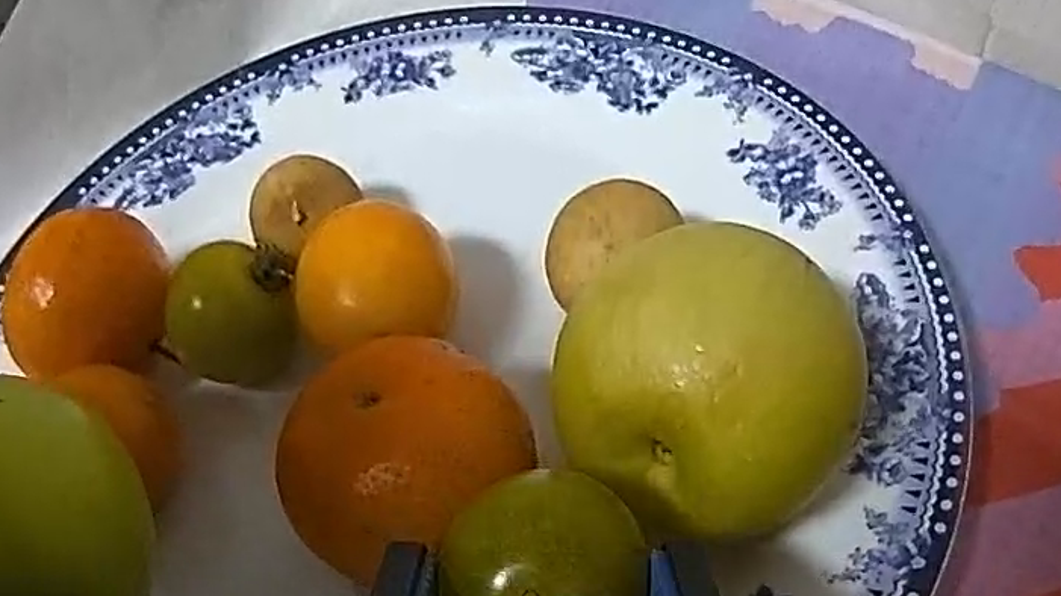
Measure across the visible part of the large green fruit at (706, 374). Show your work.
Real span ≈ 4.6 cm
Endpoints: (593, 279), (826, 476)
Span in the image = √((826 - 593)² + (476 - 279)²) = 305 px
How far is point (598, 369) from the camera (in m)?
0.14
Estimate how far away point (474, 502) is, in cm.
12.6
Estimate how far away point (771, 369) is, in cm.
12.6
